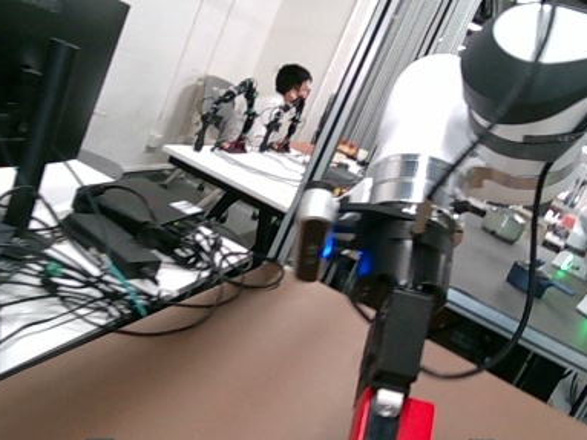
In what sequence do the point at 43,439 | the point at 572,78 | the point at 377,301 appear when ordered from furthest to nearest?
1. the point at 43,439
2. the point at 377,301
3. the point at 572,78

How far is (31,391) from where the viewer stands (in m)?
0.674

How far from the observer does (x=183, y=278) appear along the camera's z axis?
1.135 m

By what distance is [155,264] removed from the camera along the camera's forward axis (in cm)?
109.3

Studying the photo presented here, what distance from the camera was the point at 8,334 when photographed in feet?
2.463

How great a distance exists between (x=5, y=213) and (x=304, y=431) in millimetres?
561

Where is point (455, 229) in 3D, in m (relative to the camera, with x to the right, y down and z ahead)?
(0.144, 0.008, 0.518)

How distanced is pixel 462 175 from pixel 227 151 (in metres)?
2.153

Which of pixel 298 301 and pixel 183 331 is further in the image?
pixel 298 301

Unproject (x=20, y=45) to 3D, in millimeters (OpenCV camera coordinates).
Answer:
(-401, -257, 900)

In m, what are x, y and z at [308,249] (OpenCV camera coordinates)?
(0.015, 0.027, 0.541)

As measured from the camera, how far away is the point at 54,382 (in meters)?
0.703

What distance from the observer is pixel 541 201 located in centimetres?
58.2

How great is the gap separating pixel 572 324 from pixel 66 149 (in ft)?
6.247

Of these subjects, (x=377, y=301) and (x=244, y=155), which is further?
(x=244, y=155)

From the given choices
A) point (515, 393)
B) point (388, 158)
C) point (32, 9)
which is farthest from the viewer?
point (515, 393)

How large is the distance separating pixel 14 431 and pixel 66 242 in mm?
478

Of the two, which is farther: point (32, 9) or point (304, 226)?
point (32, 9)

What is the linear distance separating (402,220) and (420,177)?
0.045 m

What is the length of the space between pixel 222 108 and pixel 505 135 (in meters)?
2.064

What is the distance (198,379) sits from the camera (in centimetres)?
82.7

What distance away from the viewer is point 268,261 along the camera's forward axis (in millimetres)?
1412

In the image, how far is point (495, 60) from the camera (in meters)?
0.457
